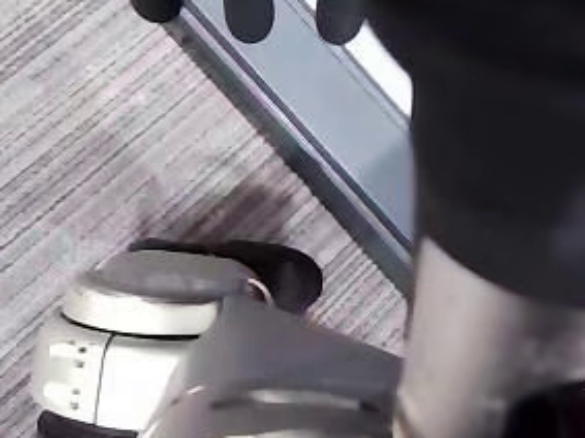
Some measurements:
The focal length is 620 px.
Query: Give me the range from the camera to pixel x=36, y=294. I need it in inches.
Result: 22.7 in
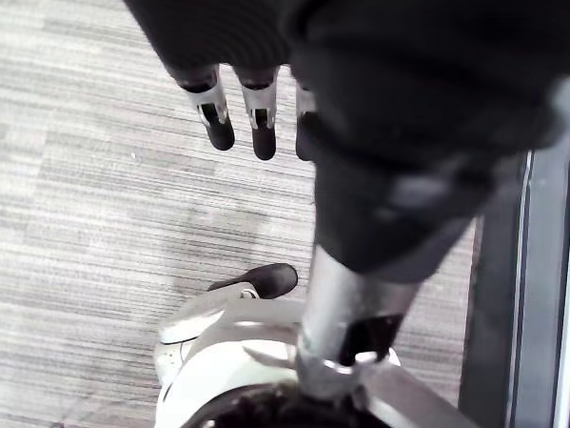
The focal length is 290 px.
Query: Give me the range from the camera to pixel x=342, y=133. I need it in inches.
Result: 2.4 in
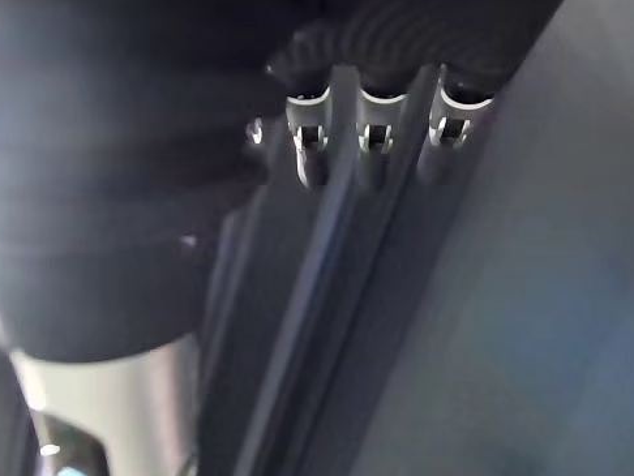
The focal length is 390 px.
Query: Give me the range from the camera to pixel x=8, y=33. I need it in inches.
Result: 1.6 in
